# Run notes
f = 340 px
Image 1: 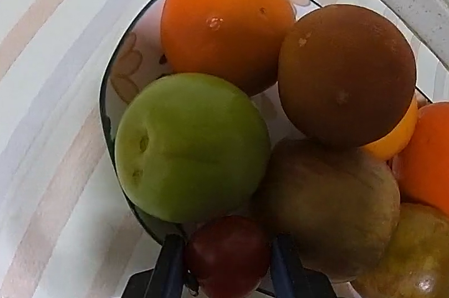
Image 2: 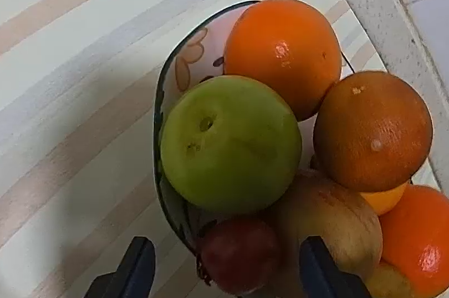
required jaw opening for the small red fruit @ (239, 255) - 3.0 cm
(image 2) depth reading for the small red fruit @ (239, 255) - 12.2 cm
